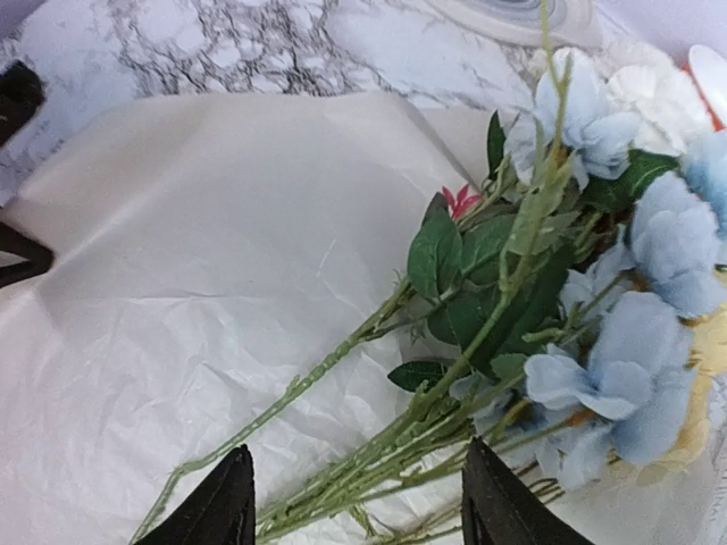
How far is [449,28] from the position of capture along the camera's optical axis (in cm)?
26.9

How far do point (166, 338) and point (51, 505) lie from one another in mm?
153

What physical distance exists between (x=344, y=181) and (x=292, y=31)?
5.53 inches

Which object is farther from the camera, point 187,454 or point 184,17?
point 184,17

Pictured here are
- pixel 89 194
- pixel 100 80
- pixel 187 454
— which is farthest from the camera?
pixel 100 80

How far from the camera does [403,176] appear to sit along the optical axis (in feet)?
0.767

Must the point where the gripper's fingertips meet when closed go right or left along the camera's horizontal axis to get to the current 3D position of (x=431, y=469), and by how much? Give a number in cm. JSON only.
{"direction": "right", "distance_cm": 4.1}

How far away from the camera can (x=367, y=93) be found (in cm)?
24.9

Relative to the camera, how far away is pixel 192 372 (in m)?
0.200

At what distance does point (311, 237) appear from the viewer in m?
0.222

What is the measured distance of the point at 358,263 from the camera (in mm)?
219

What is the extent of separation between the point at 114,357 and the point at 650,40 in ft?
1.836

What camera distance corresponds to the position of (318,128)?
24.0 centimetres

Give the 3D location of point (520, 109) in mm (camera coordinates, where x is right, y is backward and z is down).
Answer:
(122, -252, -117)

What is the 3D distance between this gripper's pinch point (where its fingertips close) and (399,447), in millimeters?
105

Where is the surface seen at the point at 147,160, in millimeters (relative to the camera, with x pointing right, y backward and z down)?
(-139, -231, -73)

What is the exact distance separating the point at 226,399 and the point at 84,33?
0.354 m

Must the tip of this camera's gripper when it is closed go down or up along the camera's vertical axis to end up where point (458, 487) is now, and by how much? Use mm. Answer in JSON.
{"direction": "down", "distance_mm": 70}

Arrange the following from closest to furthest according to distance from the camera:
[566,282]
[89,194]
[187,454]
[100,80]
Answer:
[566,282] < [187,454] < [89,194] < [100,80]

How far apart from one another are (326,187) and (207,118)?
0.100 m

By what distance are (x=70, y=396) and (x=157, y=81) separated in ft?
0.756

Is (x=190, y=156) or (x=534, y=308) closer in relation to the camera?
(x=534, y=308)

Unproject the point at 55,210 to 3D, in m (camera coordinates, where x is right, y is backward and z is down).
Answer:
(-0.212, -0.221, -0.042)

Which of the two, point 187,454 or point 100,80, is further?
point 100,80

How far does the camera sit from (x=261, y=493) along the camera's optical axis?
0.186 m

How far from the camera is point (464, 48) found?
265mm

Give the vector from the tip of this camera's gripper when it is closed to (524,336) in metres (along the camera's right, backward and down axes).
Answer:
(0.069, -0.057, -0.024)
